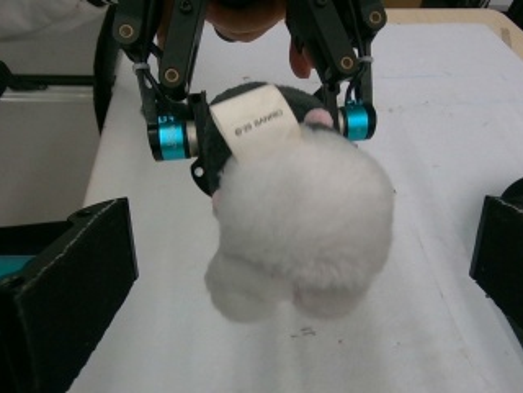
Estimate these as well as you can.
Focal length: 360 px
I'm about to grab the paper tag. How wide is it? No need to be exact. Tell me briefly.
I'd put it at 2 cm.
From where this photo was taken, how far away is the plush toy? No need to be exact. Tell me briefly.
Approximately 8 cm.
